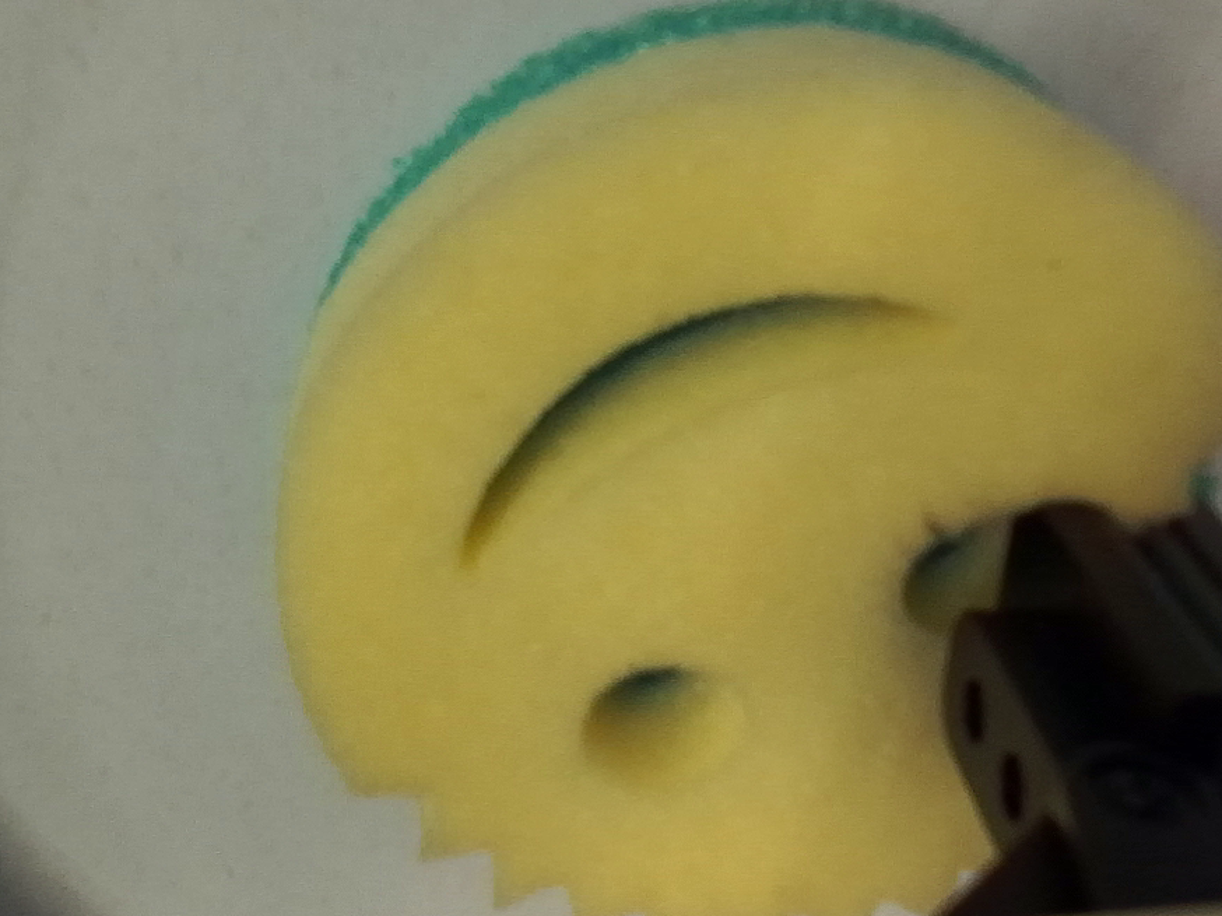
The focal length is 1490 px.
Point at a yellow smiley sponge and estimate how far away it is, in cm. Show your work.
Pixel: (775, 306)
Opposite edges: (480, 849), (977, 48)
Span in the image = sqrt((977 - 480)**2 + (849 - 48)**2) = 943 px
Physical span ~ 9.5 cm
Distance from the camera = focal length * physical span / span in the image = 1490 * 9.5 / 943 = 15.0 cm
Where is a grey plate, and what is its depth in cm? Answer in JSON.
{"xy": [2, 118], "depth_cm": 15.7}
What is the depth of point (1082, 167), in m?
0.13
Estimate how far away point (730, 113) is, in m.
0.13
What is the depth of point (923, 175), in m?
0.13
